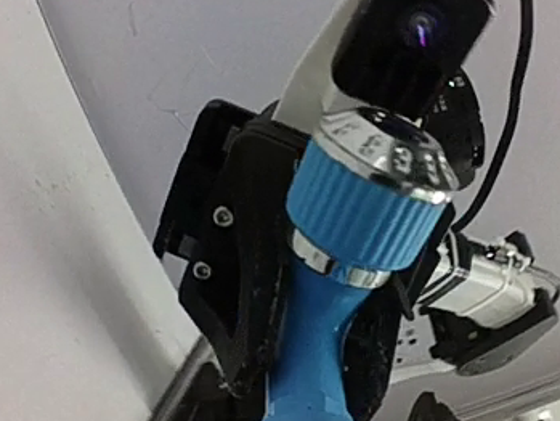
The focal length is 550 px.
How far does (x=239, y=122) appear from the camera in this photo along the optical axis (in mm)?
188

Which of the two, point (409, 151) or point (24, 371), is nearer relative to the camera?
point (409, 151)

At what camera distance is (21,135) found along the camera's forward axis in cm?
57.9

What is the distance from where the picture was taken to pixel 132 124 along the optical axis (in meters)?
0.745

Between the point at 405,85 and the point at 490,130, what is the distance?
54.1 cm

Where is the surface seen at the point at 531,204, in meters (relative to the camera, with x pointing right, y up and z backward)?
(0.333, 0.002, -0.671)

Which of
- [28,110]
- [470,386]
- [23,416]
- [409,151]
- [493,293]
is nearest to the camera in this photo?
[409,151]

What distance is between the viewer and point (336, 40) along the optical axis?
6.52 inches

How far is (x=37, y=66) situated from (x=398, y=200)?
2.119 feet

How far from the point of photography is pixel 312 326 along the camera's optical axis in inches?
4.94

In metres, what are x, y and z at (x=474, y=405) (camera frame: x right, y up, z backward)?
(0.294, -0.309, -0.777)

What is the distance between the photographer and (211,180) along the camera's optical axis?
194 millimetres

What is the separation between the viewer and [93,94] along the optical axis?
739 millimetres

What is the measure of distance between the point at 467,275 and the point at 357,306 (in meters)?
0.285

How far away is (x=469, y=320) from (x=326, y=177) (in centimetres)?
40.3

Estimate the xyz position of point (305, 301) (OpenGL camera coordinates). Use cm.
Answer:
(0.6, -2.2, -12.9)

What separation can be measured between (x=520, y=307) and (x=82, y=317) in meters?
0.454

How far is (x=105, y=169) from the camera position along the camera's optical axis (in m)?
0.723

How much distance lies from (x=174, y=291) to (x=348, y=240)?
2.281ft

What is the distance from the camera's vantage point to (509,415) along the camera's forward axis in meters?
0.754

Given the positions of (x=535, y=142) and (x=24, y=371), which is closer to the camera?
(x=24, y=371)

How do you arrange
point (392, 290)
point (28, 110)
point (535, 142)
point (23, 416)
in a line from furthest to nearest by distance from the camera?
point (535, 142) → point (28, 110) → point (23, 416) → point (392, 290)
